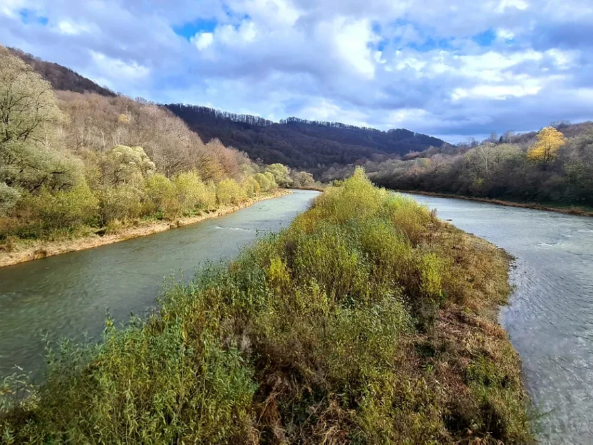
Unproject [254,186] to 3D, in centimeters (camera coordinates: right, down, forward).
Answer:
(-860, -696, 6507)

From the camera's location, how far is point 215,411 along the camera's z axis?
4.29m

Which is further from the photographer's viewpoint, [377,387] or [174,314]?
[174,314]

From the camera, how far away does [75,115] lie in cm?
6205

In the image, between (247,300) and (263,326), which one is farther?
(247,300)

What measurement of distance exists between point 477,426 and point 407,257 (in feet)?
20.0

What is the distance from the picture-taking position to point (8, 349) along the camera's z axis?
7.89m

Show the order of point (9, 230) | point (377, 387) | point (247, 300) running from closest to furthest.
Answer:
1. point (377, 387)
2. point (247, 300)
3. point (9, 230)

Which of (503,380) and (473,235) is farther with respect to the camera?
(473,235)

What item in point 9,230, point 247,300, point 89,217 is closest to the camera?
point 247,300

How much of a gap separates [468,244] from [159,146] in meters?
40.3

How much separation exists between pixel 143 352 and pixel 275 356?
8.03 ft

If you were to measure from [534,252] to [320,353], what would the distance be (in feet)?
59.4

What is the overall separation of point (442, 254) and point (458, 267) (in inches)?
29.1

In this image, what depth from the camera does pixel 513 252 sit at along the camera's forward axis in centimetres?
1964

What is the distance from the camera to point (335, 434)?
501 centimetres

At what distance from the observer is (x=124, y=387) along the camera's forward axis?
403cm

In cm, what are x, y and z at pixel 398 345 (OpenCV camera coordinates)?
(210, 259, 734)

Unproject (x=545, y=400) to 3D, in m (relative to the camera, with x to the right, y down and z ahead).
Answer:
(4.59, 3.33, 6.86)

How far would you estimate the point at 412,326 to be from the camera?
26.8 feet

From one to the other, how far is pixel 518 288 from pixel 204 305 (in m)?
11.9

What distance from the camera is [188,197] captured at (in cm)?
3327

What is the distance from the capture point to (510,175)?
57966 millimetres
